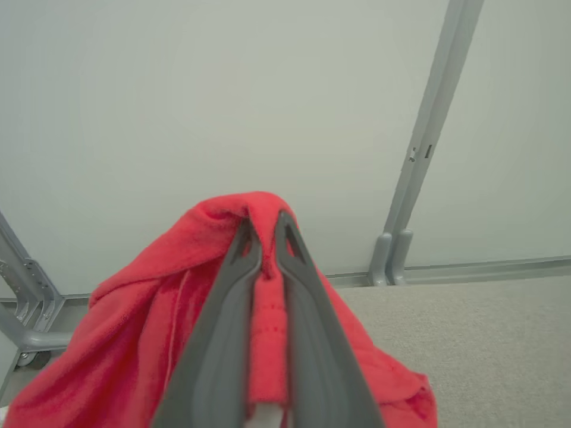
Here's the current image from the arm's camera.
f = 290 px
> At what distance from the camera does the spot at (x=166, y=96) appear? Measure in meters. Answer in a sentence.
Seen from the camera, the spot at (x=166, y=96) lies at a depth of 0.464 m.
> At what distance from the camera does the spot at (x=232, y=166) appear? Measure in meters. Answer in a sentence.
Seen from the camera, the spot at (x=232, y=166) lies at a depth of 0.572 m.
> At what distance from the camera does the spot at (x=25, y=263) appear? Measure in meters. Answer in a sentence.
Seen from the camera, the spot at (x=25, y=263) lies at a depth of 0.632 m.
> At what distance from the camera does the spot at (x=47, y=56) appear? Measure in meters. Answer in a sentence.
Seen from the camera, the spot at (x=47, y=56) lies at a depth of 0.383 m.
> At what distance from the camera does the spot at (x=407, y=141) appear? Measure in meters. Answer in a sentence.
Seen from the camera, the spot at (x=407, y=141) lies at a depth of 0.610 m.
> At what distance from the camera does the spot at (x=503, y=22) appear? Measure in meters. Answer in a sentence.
Seen from the camera, the spot at (x=503, y=22) lies at a depth of 0.495 m.
